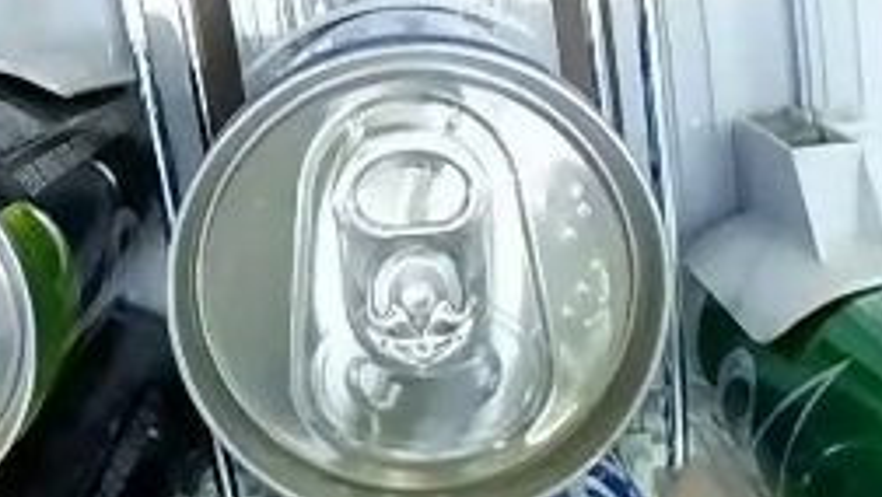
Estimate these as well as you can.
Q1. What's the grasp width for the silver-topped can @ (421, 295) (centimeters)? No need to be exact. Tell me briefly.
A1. The real-world width of the silver-topped can @ (421, 295) is close to 5 centimeters.

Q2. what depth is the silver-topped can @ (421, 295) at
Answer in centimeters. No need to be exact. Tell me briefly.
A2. Measured from the camera, the silver-topped can @ (421, 295) is 13 centimeters away.

